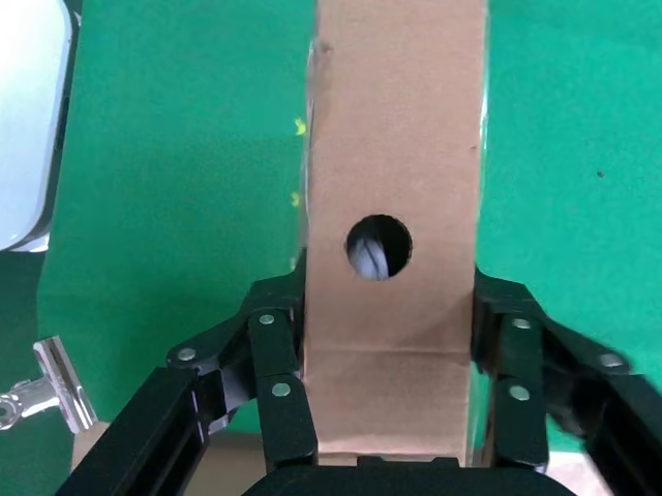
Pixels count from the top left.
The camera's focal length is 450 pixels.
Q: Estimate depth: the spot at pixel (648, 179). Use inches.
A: 17.8 in from the camera.
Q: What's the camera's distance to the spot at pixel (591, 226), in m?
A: Around 0.450 m.
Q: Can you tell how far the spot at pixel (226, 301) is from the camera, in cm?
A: It's about 43.5 cm away.
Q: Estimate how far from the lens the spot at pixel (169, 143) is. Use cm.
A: It's about 44.3 cm away.
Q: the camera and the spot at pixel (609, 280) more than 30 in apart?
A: no
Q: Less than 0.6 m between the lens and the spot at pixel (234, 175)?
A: yes
